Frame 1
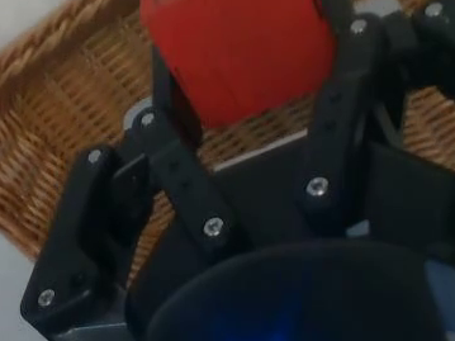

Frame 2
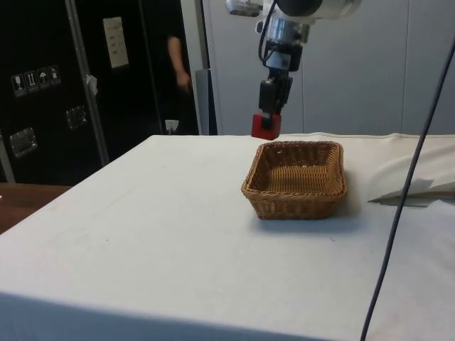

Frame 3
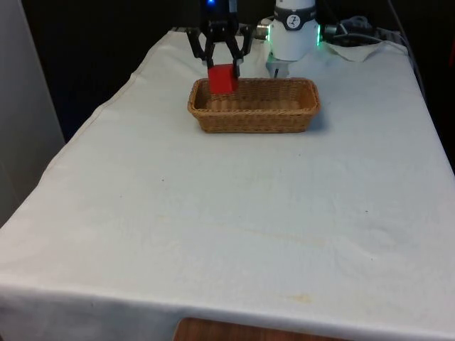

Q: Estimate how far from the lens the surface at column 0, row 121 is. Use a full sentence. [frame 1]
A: Along the camera's viewing axis, the surface at column 0, row 121 is 41.9 cm out.
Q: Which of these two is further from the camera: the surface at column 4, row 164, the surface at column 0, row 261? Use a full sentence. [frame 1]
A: Between the surface at column 4, row 164 and the surface at column 0, row 261, the greater distance from the camera belongs to the surface at column 0, row 261.
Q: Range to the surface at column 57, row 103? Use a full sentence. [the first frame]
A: The surface at column 57, row 103 appears at a camera distance of 42.2 cm.
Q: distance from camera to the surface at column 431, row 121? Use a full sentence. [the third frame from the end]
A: The camera sees the surface at column 431, row 121 at a depth of 40.6 cm.
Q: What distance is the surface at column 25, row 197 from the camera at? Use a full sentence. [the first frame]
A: The surface at column 25, row 197 lies at roughly 42.6 cm from the camera.
